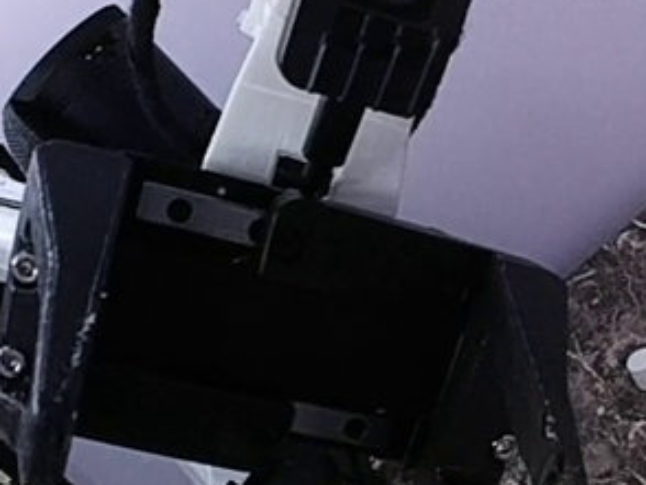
How far away does pixel [302, 323] sit from the point where this was shot?
(1) 4.3 centimeters
(2) 37.6 centimeters
(3) 8.8 centimeters
(4) 18.2 centimeters
4
At what distance from the camera does pixel [361, 444] appear?
(1) 30.8 centimeters
(2) 19.1 centimeters
2
in the picture how much farther away pixel [385, 455] is than pixel [335, 93]
(1) 2.7 centimeters
(2) 1.7 centimeters
1
Need to know if pixel [387, 398] is further from the camera than pixel [614, 216].
(1) No
(2) Yes
1
Pixel [361, 444] and pixel [614, 216]: distance?
(1) 103.3 centimeters
(2) 63.8 centimeters
(3) 167.3 centimeters
(4) 39.4 centimeters
2
